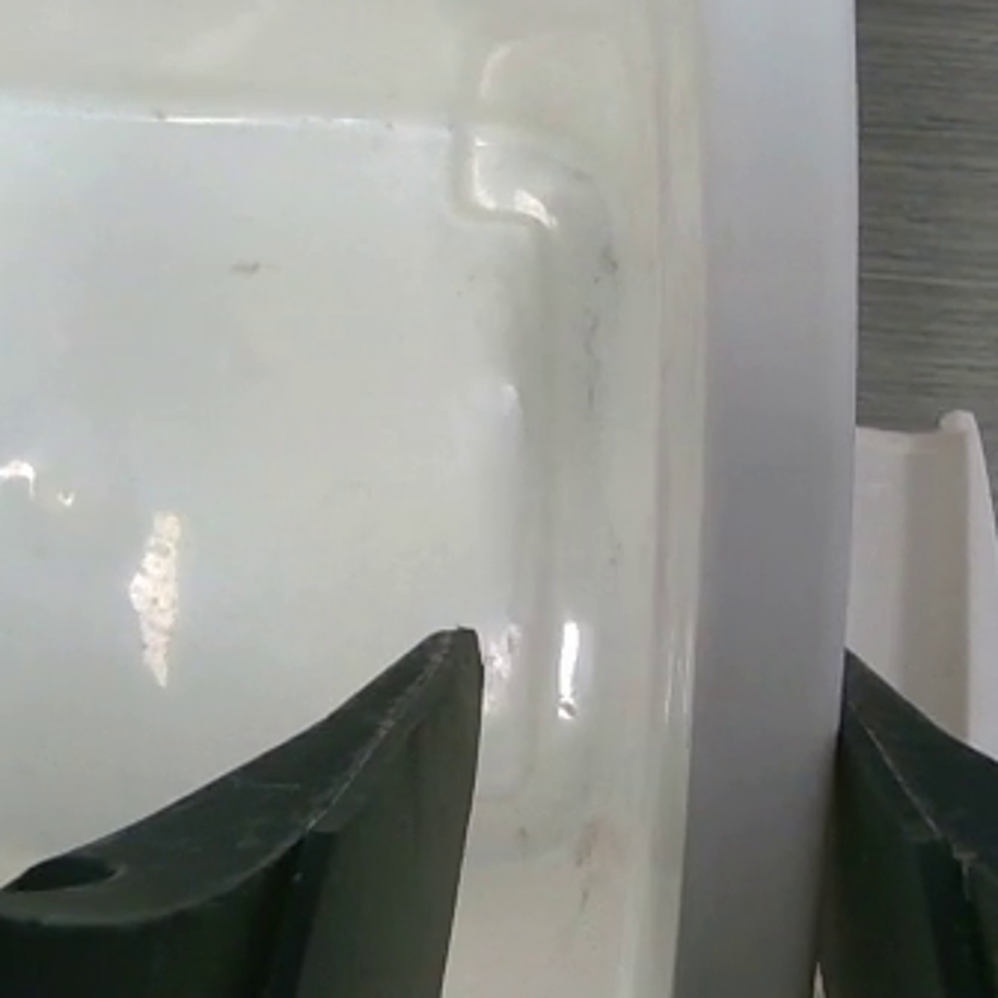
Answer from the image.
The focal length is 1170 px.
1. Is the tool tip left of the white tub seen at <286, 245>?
No
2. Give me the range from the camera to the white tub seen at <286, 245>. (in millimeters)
280
